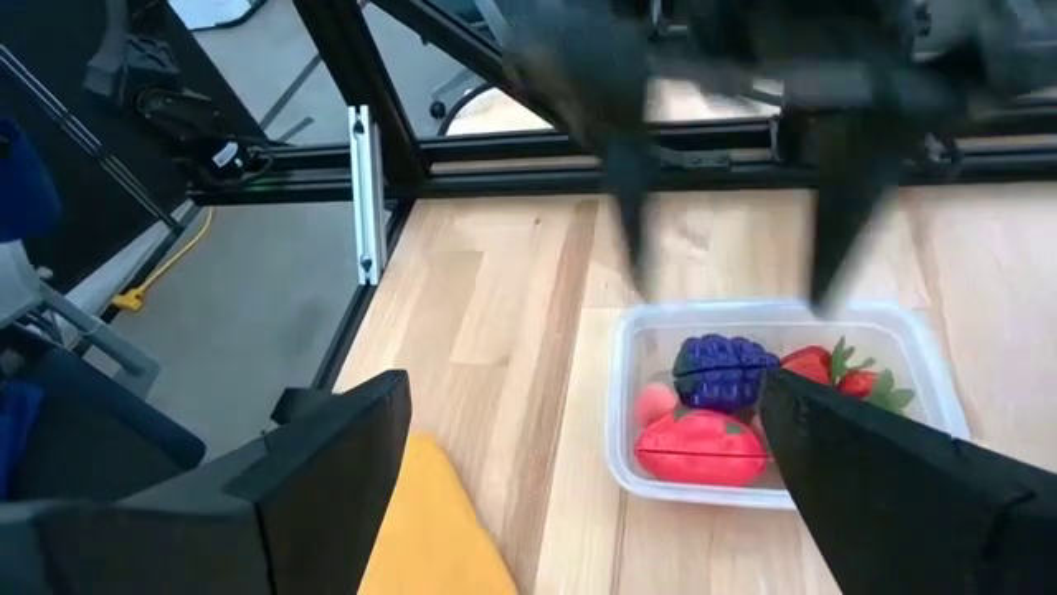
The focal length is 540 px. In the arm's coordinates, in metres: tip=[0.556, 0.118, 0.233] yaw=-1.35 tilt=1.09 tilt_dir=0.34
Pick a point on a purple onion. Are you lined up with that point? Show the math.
Purple onion: at (724, 372)
Going straight down, the gripper lands: below the image
Error right in the image ~ 0.062 m
Error up in the image ~ 0.112 m
Image right, in the arm's axes = (cos(yaw), sin(yaw)) = (cos(-1.35), sin(-1.35)) = (0.219, -0.976)
Image up, in the arm's axes = (-sin(yaw), cos(yaw)) = (0.976, 0.219)
Move = error right * image right + error up * image up = 0.062 * (0.219, -0.976) + 0.112 * (0.976, 0.219) = (0.123, -0.036) m
Target = tip + move = (0.556, 0.118) + (0.123, -0.036) = (0.679, 0.082) m
Distance to move = sqrt(0.123**2 + (-0.036)**2) = 0.128 m
Lined up (within 0.02 m)? 0.128 >= 0.02, so no
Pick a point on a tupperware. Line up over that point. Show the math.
Tupperware: at (635, 356)
Going straight down, the gripper lands: below the image
Error right in the image ~ 0.013 m
Error up in the image ~ 0.136 m
Image right, in the arm's axes = (cos(yaw), sin(yaw)) = (cos(-1.35), sin(-1.35)) = (0.219, -0.976)
Image up, in the arm's axes = (-sin(yaw), cos(yaw)) = (0.976, 0.219)
Move = error right * image right + error up * image up = 0.013 * (0.219, -0.976) + 0.136 * (0.976, 0.219) = (0.136, 0.017) m
Target = tip + move = (0.556, 0.118) + (0.136, 0.017) = (0.692, 0.135) m
Distance to move = sqrt(0.136**2 + 0.017**2) = 0.137 m
Lined up before the move (within 0.02 m)? 0.137 >= 0.02, so no
